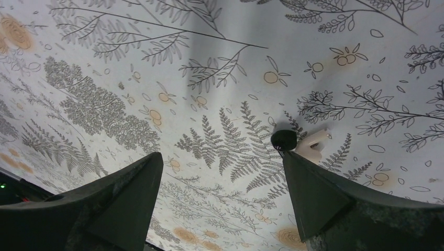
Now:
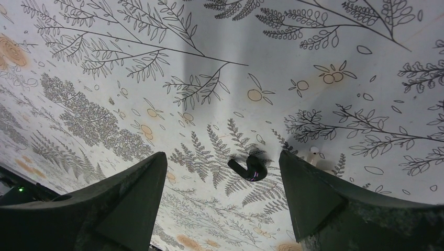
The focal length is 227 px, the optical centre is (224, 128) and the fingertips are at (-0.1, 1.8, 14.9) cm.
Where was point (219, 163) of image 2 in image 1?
[228, 147]
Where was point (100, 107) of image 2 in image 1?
[107, 93]
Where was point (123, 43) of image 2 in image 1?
[143, 25]
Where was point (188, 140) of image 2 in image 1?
[198, 124]
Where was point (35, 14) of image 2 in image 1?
out of view
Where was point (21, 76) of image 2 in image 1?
[22, 60]
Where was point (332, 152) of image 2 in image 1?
[339, 132]
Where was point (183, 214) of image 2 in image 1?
[183, 204]
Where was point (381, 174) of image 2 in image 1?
[383, 152]
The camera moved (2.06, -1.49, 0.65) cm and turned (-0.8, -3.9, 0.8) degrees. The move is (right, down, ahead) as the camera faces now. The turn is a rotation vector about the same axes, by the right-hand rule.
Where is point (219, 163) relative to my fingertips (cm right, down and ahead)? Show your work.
In image 1: (228, 147)
Lens distortion: small
With the camera's turn undone = (228, 147) rotated by (0.8, 3.9, -0.8) degrees = (244, 144)
Shift in x = 244 - 219 = 25 px
Pixels from centre = 244 - 224 = 20 px
Depth = (focal length · move right - pixels from centre · move ahead) / shift = (227 · 2.06 - 20 · 0.65) / 25 = (467.62 - 13) / 25 = 454.62 / 25 = 18.2 cm
Right of the camera = (x - centre x) · depth / focal length = (219 - 224) · 18.2 / 227 = -0.4 cm
Down from the camera = (y - centre y) · depth / focal length = (163 - 128) · 18.2 / 227 = 2.8 cm
From the fingertips = (right, down, depth) - fingertips = (-0.4, 2.8, 18.2) - (-0.1, 1.8, 14.9) = (-0.3, 1.0, 3.3) cm
Would closing now pinch that exact spot? no
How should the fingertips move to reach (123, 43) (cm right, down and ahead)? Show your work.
In image 1: (143, 25)
Lens distortion: small
With the camera's turn undone = (143, 25) rotated by (0.8, 3.9, -0.8) degrees = (158, 24)
Shift in x = 158 - 123 = 35 px
Pixels from centre = 158 - 224 = -66 px
Depth = (focal length · move right - pixels from centre · move ahead) / shift = (227 · 2.06 - (-66) · 0.65) / 35 = (467.62 - (-42.9)) / 35 = 510.52 / 35 = 14.6 cm
Right of the camera = (x - centre x) · depth / focal length = (123 - 224) · 14.6 / 227 = -6.5 cm
Down from the camera = (y - centre y) · depth / focal length = (43 - 128) · 14.6 / 227 = -5.5 cm
From the fingertips = (right, down, depth) - fingertips = (-6.5, -5.5, 14.6) - (-0.1, 1.8, 14.9) = (-6.4, -7.3, -0.3) cm
Would closing now pinch that exact spot? no
